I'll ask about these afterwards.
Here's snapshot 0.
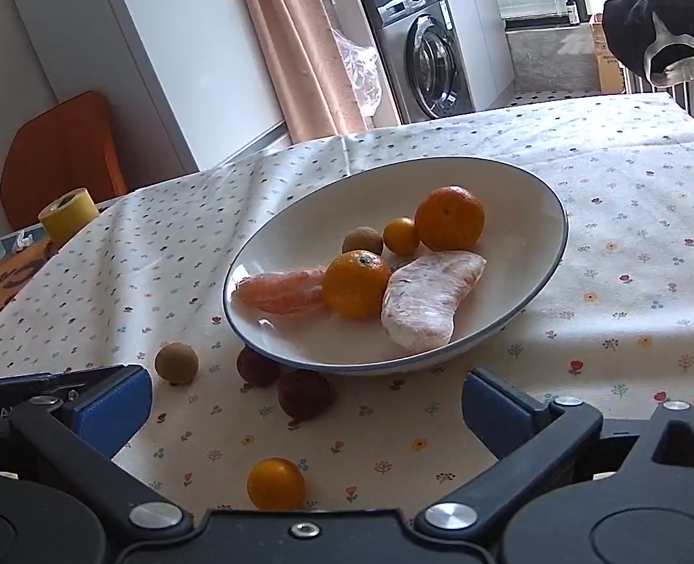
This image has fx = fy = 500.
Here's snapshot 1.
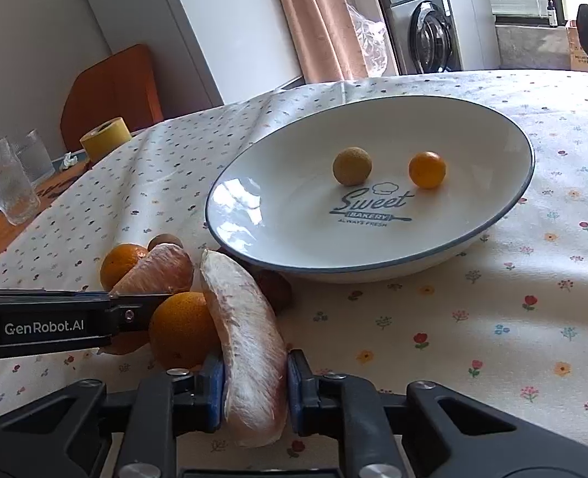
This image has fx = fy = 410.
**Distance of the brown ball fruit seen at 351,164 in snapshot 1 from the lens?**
27.5 cm

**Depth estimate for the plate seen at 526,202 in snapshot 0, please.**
28.9 cm

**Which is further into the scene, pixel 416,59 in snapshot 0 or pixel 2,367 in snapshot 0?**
Pixel 416,59 in snapshot 0

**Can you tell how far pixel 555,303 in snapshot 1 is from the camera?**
15.9 cm

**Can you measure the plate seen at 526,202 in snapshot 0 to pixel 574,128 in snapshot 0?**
19.4 cm

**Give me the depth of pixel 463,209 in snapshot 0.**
29.4 cm

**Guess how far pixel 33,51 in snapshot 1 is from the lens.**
108.5 cm

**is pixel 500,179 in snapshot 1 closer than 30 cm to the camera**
Yes

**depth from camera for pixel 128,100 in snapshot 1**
110.3 cm

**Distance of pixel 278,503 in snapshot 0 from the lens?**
19.3 cm

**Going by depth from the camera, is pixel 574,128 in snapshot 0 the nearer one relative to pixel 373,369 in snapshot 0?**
No

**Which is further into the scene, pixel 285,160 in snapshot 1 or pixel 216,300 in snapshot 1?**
Pixel 285,160 in snapshot 1

